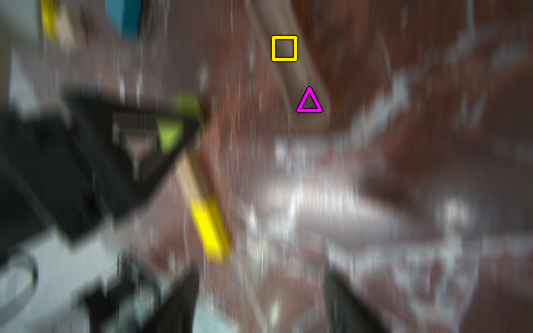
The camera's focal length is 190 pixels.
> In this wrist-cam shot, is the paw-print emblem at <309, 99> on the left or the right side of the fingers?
right
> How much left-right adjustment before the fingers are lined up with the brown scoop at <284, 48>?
right: 11 mm
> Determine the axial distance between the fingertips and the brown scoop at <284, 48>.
51 mm
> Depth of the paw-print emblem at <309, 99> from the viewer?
104 mm
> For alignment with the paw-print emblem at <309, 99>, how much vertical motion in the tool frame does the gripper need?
up: 73 mm
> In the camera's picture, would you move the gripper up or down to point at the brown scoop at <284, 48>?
up
